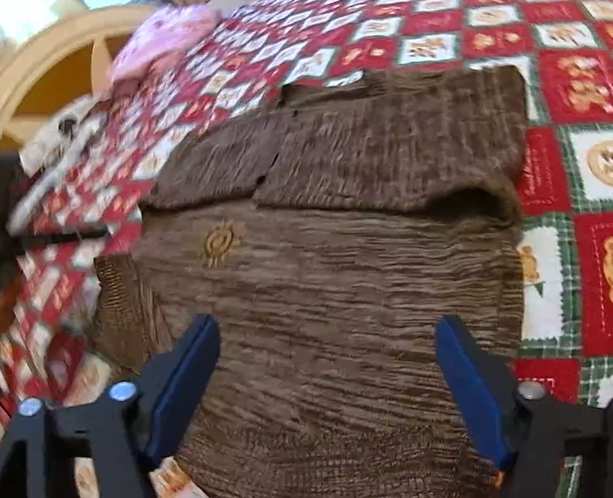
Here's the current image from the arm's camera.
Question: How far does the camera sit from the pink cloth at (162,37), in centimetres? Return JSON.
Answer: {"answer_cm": 123.8}

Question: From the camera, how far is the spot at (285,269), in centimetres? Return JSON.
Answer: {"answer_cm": 27.6}

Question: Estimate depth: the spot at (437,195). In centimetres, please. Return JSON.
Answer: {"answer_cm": 22.6}

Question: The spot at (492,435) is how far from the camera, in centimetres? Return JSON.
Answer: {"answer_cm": 6.3}

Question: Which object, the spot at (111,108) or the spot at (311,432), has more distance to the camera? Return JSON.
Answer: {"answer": "spot at (111,108)"}

